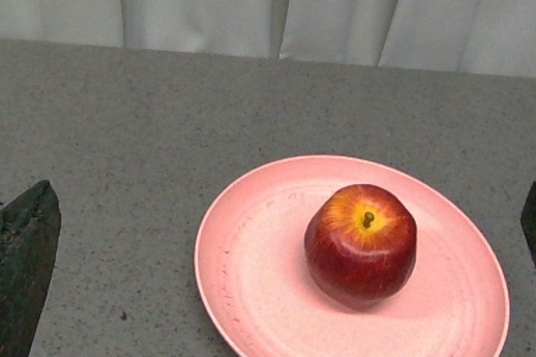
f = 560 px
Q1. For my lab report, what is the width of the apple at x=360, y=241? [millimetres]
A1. 81

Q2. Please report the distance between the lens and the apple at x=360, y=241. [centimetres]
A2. 36.9

